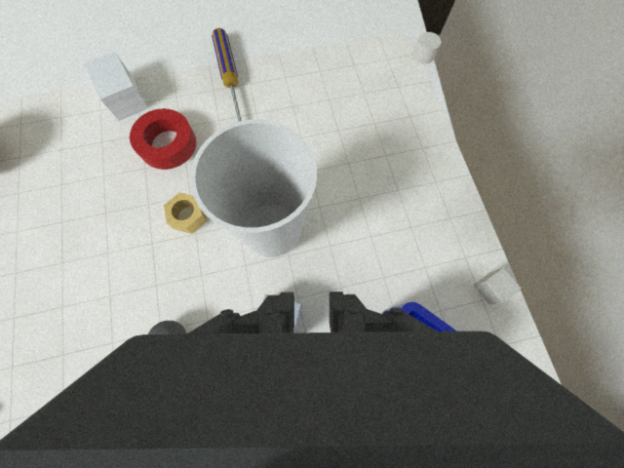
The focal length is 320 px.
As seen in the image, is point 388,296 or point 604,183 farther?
point 604,183

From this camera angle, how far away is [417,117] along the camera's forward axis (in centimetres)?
34.5

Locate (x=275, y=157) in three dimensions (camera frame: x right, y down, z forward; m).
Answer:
(-0.027, -0.057, 0.238)

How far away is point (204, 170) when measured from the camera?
8.14 inches

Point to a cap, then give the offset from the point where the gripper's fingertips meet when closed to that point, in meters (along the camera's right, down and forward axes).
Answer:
(426,48), offset (0.126, -0.237, 0.207)

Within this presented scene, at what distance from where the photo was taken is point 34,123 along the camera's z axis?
1.094 feet

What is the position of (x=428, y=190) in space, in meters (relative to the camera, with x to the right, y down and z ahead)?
(0.117, -0.044, 0.319)

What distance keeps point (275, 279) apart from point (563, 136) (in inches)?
23.33

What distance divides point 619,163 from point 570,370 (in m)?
0.382

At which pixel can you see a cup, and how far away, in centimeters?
(255, 183), 27.0 centimeters

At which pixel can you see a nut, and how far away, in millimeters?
(177, 208), 300 millimeters

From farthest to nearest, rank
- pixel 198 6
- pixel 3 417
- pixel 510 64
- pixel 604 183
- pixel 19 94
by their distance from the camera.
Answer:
pixel 510 64 → pixel 604 183 → pixel 198 6 → pixel 19 94 → pixel 3 417

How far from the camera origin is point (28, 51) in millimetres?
362

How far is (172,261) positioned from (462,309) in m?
0.267

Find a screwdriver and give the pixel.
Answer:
(226,63)

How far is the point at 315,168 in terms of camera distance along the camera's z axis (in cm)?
19.8

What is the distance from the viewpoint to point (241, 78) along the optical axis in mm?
356

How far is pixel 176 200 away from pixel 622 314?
0.651 m

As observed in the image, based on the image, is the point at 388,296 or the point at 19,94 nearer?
the point at 388,296

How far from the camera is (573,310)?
1.886 feet

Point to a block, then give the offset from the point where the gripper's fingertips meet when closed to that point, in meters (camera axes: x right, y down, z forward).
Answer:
(496,287), offset (0.157, 0.012, 0.128)

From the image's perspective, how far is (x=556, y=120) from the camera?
1.886 feet
